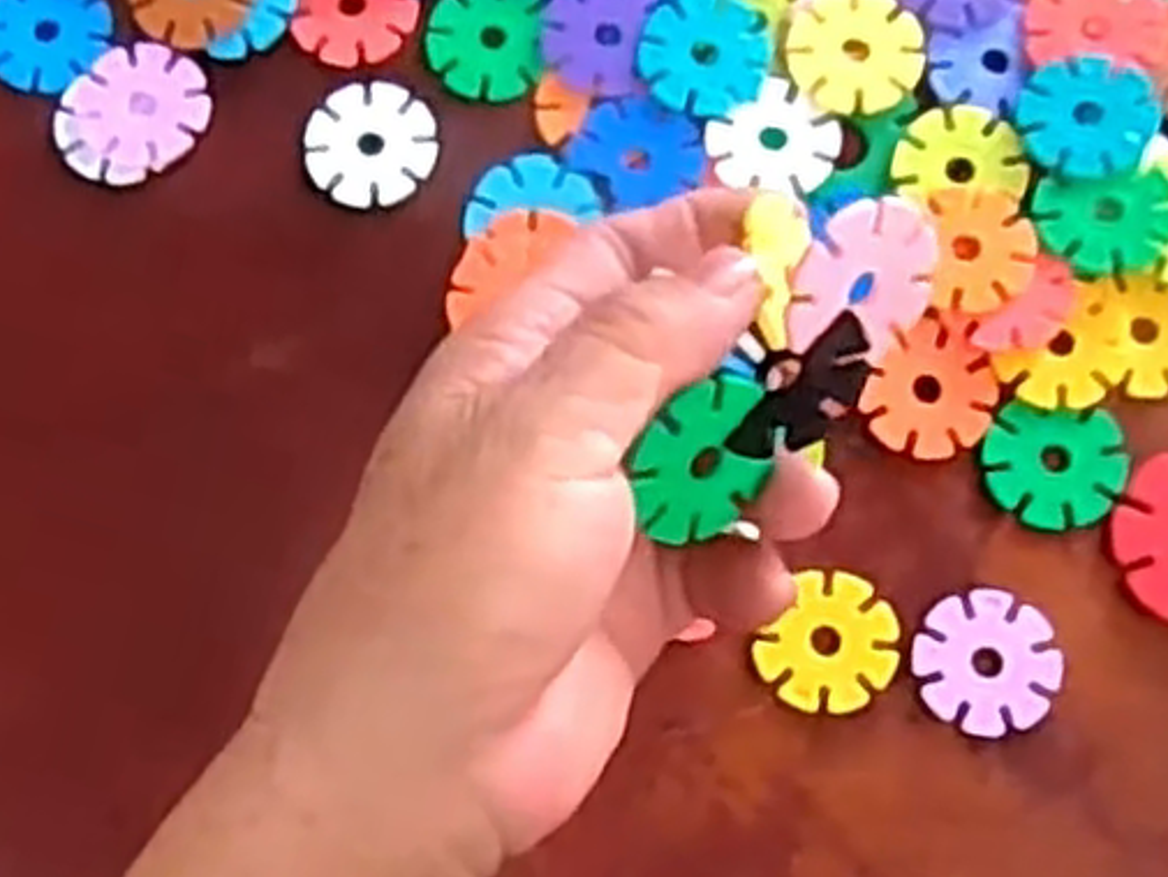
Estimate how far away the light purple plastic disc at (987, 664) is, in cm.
34.1
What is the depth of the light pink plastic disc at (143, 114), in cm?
37.8
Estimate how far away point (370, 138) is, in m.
0.370
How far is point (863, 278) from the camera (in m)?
0.271
